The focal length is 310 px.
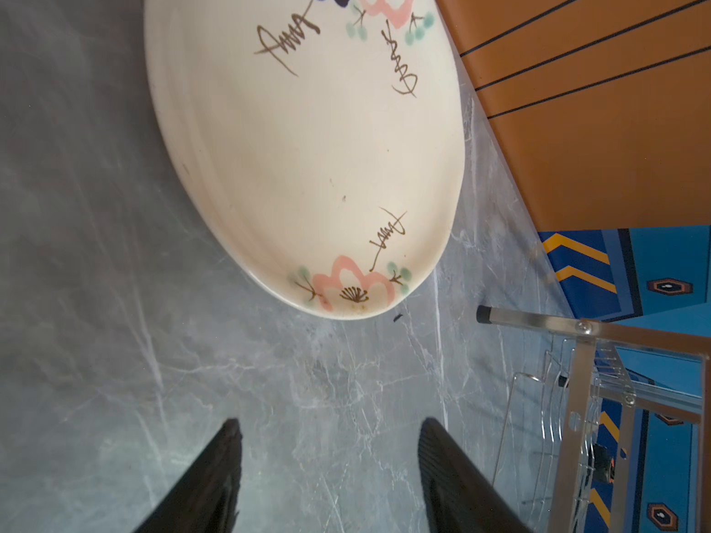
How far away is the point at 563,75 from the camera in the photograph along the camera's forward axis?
11.24 inches

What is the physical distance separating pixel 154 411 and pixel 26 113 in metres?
0.105

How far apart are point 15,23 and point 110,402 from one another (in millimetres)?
118

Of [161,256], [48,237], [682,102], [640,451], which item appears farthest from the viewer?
[640,451]

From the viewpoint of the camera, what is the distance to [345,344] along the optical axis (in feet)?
0.612

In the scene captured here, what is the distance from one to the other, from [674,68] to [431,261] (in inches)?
9.63

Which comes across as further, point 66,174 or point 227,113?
point 227,113

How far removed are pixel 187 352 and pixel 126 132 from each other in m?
0.083

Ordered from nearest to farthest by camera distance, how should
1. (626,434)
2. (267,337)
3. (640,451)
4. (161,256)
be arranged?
(161,256)
(267,337)
(626,434)
(640,451)

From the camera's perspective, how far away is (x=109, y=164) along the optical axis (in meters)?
0.102

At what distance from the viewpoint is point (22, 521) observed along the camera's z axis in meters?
0.091

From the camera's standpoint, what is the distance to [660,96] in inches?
10.77

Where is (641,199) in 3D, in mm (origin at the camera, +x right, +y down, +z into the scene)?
(313, -69, 363)

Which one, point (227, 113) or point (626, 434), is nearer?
point (227, 113)

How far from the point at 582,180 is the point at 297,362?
1.259 feet

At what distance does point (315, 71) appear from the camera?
6.07 inches

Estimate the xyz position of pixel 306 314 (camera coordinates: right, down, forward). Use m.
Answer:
(-0.028, 0.025, 0.166)

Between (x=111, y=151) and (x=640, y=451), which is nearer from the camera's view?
(x=111, y=151)

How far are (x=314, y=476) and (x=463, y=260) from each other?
0.652 feet

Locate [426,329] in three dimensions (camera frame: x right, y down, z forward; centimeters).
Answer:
(5.4, 4.6, 24.6)

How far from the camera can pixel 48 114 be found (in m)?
0.090

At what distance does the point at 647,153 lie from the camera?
31.8 cm

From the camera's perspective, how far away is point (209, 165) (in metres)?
0.107
